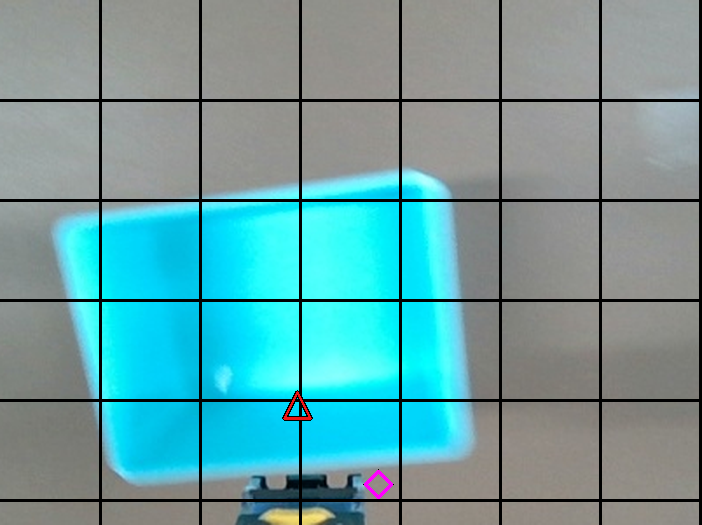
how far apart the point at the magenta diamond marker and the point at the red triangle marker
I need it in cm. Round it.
7 cm

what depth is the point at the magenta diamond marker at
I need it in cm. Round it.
33 cm

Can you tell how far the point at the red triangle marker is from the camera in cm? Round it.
31 cm

